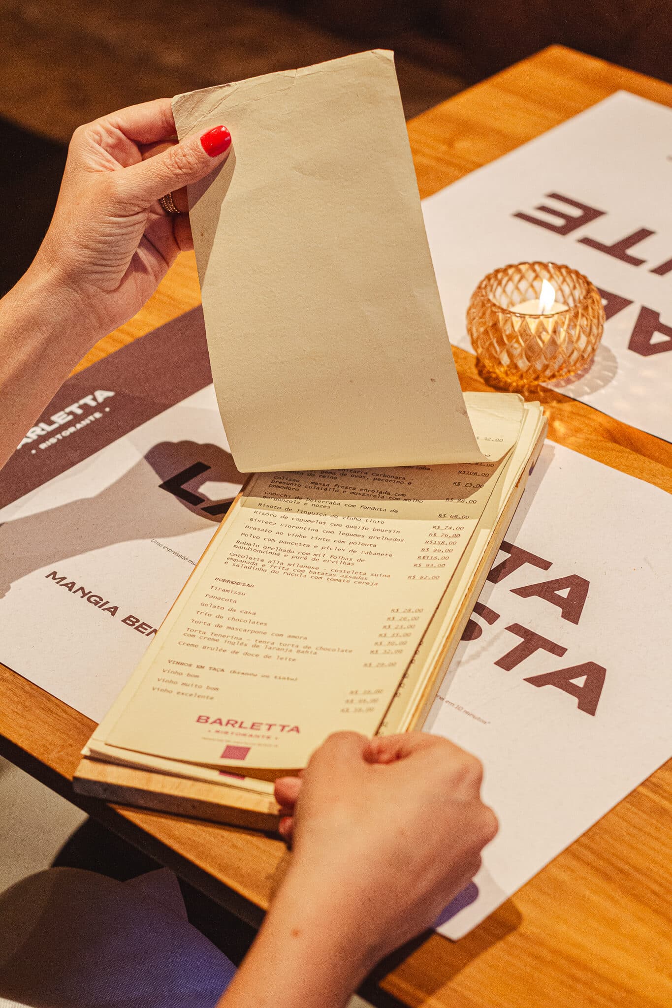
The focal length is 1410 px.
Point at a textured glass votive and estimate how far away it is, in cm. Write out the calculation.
Pixel: (533, 328)
Endpoints: (473, 348), (600, 299)
Apparent size = √((600 − 473)² + (348 − 299)²) = 136 px
True size ≈ 8.5 cm
Distance from the camera = focal length × true size / apparent size = 1410 × 8.5 / 136 = 88.1 cm
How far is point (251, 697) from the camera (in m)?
0.698
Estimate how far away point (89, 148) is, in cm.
83.8
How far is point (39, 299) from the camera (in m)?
0.843
